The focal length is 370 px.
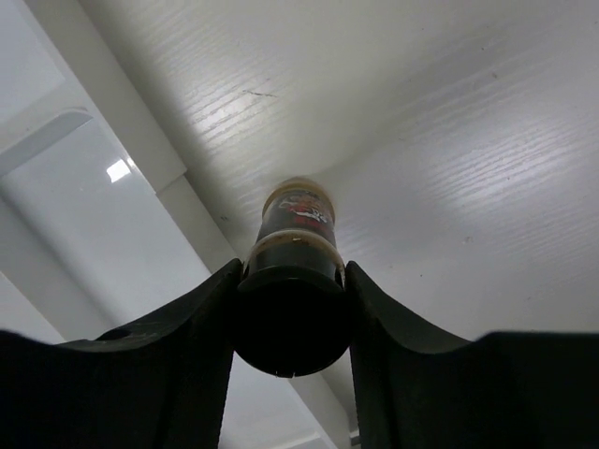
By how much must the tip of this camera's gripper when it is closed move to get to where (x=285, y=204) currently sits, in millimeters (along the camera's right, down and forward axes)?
(-4, -27, 18)

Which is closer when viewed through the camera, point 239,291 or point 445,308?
point 239,291

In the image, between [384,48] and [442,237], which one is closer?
[384,48]

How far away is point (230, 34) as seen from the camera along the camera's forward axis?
0.18 m

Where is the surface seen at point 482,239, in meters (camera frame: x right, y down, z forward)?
(0.101, 0.010, 0.211)

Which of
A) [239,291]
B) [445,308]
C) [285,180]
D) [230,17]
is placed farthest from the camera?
[445,308]

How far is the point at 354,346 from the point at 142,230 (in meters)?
0.15

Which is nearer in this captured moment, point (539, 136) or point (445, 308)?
point (539, 136)

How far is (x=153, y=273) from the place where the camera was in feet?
0.73

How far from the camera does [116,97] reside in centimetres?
16.5

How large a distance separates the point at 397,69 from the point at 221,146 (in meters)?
0.10

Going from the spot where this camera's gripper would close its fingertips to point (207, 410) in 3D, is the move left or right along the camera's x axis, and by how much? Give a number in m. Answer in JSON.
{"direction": "left", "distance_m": 0.021}

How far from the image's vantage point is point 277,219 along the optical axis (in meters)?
0.15

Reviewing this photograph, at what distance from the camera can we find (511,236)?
0.688 feet

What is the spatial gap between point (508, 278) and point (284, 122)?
0.16 m

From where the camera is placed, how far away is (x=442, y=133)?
190mm

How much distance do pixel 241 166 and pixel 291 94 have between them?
47 millimetres

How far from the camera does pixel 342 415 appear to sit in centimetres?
24.2

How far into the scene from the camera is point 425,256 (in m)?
0.22

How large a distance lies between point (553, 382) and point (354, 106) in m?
0.17

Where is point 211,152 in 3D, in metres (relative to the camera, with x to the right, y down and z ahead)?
(-0.052, -0.038, 0.198)

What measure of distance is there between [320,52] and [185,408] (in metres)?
0.16

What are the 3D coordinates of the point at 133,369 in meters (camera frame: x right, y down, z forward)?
(-0.027, 0.023, 0.057)

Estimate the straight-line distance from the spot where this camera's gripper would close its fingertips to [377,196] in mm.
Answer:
78

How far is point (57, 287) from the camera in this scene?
224mm

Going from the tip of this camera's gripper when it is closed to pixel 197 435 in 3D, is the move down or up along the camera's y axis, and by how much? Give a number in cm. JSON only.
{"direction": "down", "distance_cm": 3.3}

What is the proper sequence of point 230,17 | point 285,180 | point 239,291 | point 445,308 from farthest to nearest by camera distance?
point 445,308, point 285,180, point 230,17, point 239,291
